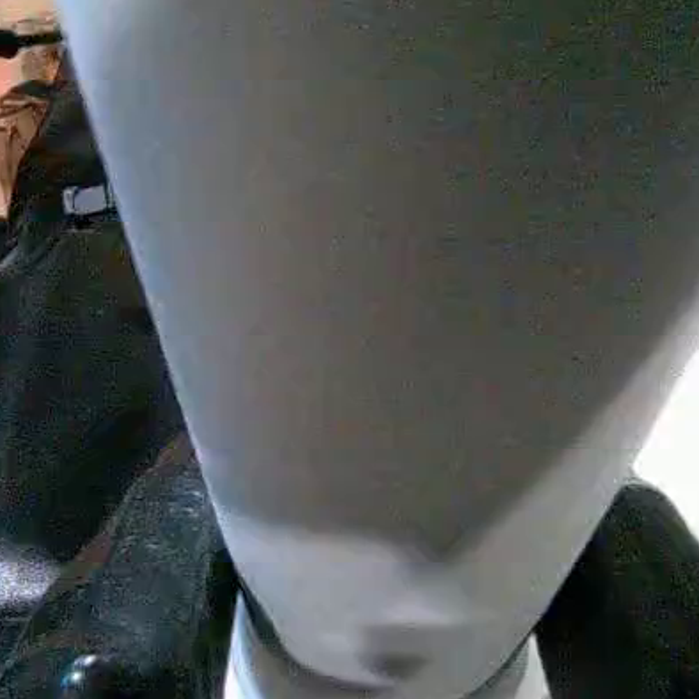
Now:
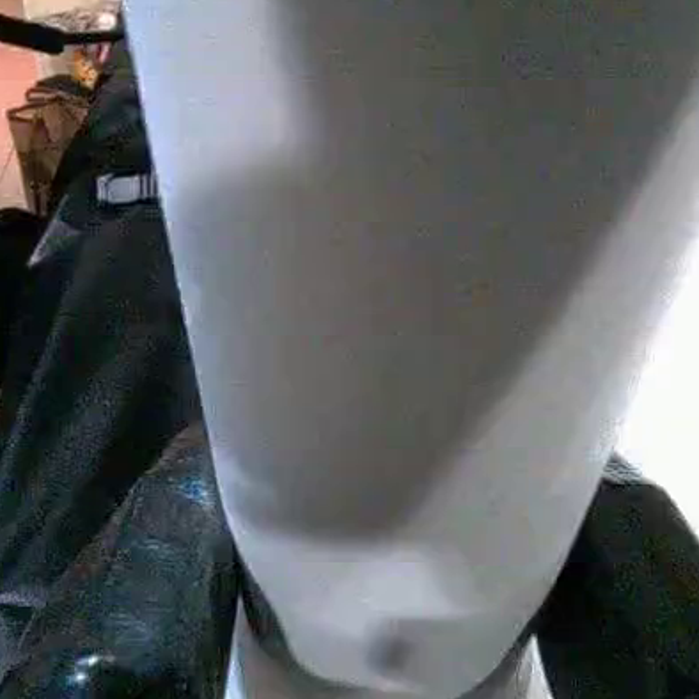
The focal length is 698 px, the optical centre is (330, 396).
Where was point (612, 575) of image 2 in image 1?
on the gripper
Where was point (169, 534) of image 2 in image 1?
on the gripper
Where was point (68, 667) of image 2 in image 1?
on the gripper
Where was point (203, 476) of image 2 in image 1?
on the gripper
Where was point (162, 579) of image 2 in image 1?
on the gripper
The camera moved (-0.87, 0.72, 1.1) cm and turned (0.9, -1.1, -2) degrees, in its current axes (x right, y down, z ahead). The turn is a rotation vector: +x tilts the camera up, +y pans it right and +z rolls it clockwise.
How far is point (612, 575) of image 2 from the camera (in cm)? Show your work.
Match in image 1: it moves with the camera, so can't triangulate
Estimated depth ≈ 7.2 cm
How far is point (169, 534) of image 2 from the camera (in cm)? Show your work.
Match in image 1: it moves with the camera, so can't triangulate
Estimated depth ≈ 7.2 cm
